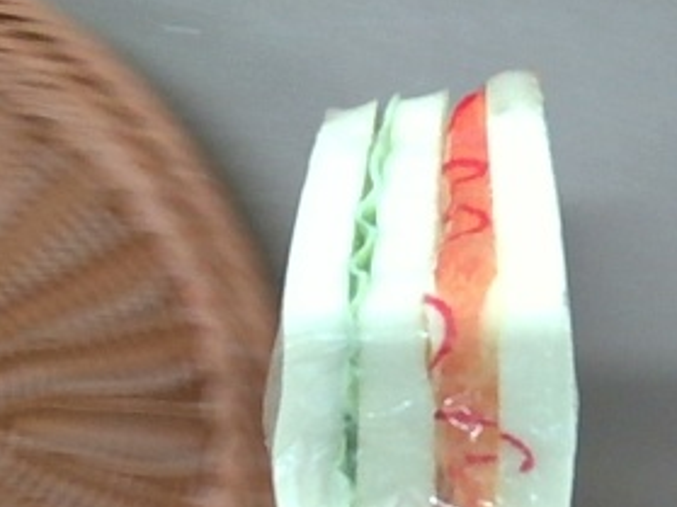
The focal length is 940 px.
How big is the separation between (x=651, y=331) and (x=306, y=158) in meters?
0.13

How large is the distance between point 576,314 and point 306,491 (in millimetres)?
194

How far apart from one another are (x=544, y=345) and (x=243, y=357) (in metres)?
0.14

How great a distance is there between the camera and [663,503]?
0.31 m

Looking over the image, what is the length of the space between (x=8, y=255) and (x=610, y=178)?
0.665ft

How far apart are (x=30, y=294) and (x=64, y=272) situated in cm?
1.4

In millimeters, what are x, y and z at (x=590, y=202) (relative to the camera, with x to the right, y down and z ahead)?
(85, -17, 314)

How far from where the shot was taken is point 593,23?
0.31 meters

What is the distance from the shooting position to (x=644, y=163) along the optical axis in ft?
1.02

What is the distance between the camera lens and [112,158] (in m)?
0.29

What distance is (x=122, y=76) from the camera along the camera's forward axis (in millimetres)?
280

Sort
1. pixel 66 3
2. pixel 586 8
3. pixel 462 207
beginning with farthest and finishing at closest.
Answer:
pixel 66 3 → pixel 586 8 → pixel 462 207

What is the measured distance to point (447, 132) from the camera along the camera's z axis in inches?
7.44

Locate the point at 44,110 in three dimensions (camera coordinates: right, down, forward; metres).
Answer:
(-0.088, -0.042, 0.315)

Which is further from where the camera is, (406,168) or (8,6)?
(8,6)

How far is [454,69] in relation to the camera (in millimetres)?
321

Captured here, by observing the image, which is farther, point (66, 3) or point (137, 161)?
point (66, 3)

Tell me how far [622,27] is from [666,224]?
0.07 metres

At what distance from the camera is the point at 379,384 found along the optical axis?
14.9 centimetres

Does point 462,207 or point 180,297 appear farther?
point 180,297

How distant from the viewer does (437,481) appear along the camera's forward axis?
13.9cm

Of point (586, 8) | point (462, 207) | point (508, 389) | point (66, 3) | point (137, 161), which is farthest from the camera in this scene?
point (66, 3)

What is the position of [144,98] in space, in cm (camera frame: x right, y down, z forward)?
(-5.2, -4.2, 27.9)
